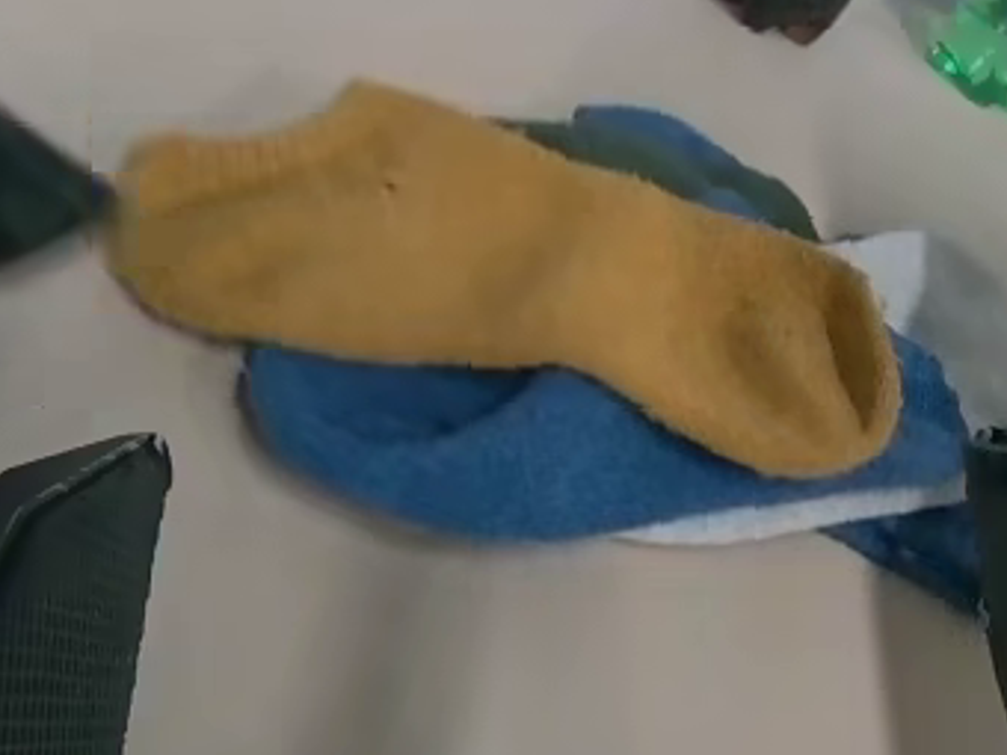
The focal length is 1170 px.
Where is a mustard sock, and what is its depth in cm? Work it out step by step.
Location: (389, 229)
Endpoints: (126, 167), (893, 360)
Span in pixels = sqrt((893 - 126)**2 + (360 - 167)**2) = 791 px
True span ~ 16.8 cm
Distance = focal length * true span / span in pixels = 1170 * 16.8 / 791 = 24.8 cm
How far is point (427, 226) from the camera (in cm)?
25.0
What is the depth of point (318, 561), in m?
0.20
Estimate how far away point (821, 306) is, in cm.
26.4
